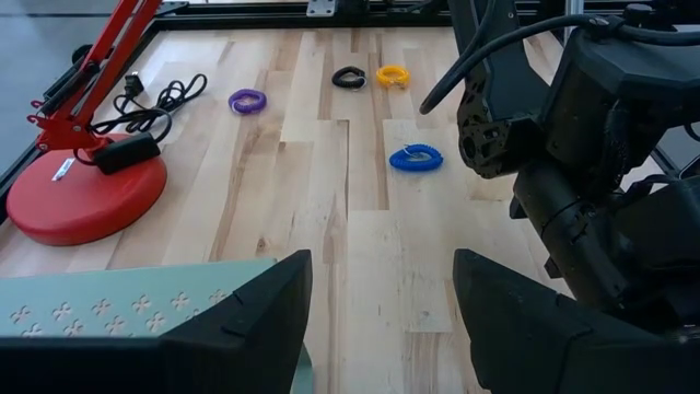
**Question:** What depth would a depth sensor at the camera report for the spot at pixel (400,42)?
A. 101.7 centimeters
B. 37.3 centimeters
C. 61.6 centimeters
D. 168.0 centimeters
**Answer:** C

**Question:** Please tell me the depth of the spot at pixel (176,107) as seen from the camera.
A. 102.5 centimeters
B. 49.3 centimeters
C. 213.0 centimeters
D. 23.7 centimeters
**Answer:** B

**Question:** What's the range from the camera to the spot at pixel (550,36)?
A. 30.1 centimeters
B. 62.5 centimeters
**Answer:** B

**Question:** Which has more distance from the camera: the spot at pixel (295,339) or the spot at pixel (500,57)?
A. the spot at pixel (500,57)
B. the spot at pixel (295,339)
**Answer:** A

**Question:** Measure how far the spot at pixel (176,107) and the spot at pixel (550,36) are from each other.
A. 63.4 centimeters
B. 110.0 centimeters
C. 190.8 centimeters
**Answer:** A

**Question:** Which is closer: the spot at pixel (463,372), the spot at pixel (81,355)?
A. the spot at pixel (463,372)
B. the spot at pixel (81,355)
**Answer:** B

**Question:** dist the spot at pixel (81,355) to the spot at pixel (400,42)?
A. 38.3 centimeters
B. 13.0 centimeters
C. 65.9 centimeters
D. 22.3 centimeters
**Answer:** C

